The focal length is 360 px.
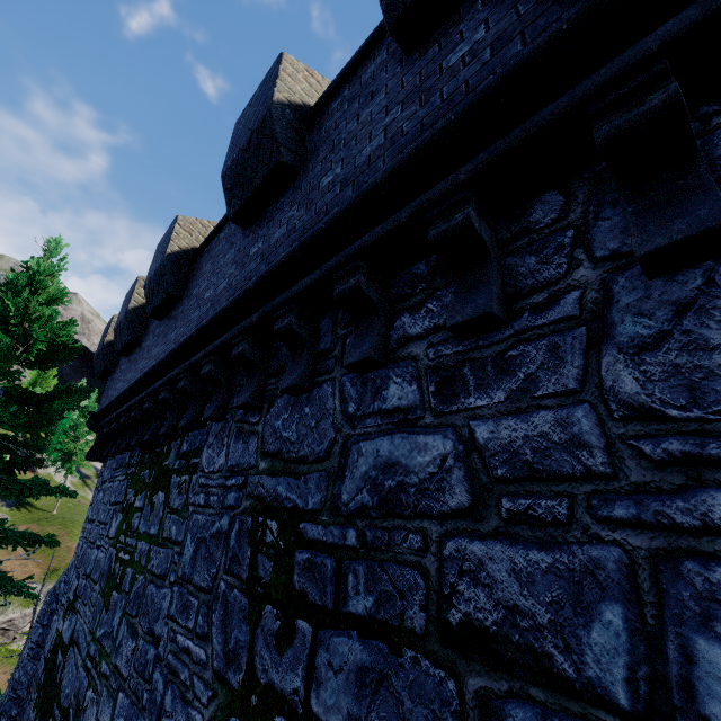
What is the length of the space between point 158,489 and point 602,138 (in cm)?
717

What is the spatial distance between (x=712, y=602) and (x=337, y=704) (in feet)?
7.10

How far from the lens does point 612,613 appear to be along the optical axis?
1.46 meters

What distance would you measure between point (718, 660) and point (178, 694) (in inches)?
182

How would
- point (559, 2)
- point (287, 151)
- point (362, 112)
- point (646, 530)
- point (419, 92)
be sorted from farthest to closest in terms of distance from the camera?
point (287, 151), point (362, 112), point (419, 92), point (559, 2), point (646, 530)

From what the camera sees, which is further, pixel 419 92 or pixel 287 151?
pixel 287 151

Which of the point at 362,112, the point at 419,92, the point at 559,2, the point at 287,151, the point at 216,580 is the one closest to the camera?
the point at 559,2

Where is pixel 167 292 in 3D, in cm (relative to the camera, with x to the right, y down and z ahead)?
(-366, -129, 682)

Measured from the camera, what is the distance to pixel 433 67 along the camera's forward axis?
110 inches

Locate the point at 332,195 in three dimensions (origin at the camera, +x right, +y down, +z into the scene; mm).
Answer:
(-261, -1561, 3410)

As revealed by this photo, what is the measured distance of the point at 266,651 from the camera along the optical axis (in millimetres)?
2914

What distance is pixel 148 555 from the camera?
5539mm

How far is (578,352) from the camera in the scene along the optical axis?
1.86 metres

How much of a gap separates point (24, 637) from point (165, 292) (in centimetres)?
3899

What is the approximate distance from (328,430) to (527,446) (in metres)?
1.75

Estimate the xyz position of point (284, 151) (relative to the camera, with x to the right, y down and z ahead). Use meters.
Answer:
(-0.87, -2.40, 4.14)

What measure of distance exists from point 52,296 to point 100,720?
36.6 ft

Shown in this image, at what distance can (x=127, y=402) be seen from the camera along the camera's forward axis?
28.0 ft

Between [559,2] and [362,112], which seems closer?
[559,2]

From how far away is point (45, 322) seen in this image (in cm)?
1045

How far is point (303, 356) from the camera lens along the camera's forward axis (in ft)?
11.9

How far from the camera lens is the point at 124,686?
4727mm
